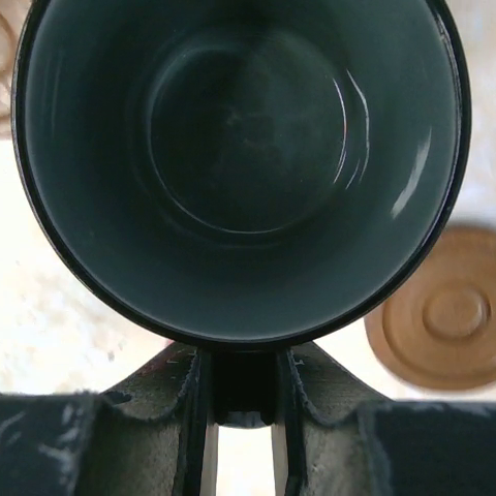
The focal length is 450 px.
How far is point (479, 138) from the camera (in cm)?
25.3
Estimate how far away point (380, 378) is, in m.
0.298
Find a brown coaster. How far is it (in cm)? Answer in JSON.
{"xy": [458, 328], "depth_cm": 27.7}
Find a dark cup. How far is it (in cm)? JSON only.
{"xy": [242, 128], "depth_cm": 12.7}
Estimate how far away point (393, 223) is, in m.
0.100
